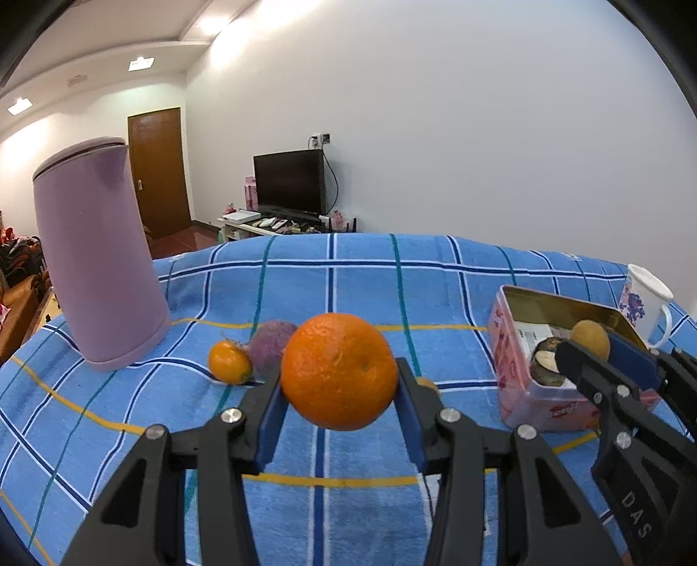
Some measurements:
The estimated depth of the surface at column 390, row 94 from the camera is 1.15 m.
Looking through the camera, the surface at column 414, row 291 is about 0.29 m away.
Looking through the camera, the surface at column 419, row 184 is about 1.30 m away.
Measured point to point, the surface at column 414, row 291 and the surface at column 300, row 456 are 0.21 m apart.
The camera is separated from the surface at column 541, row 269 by 0.29 m.
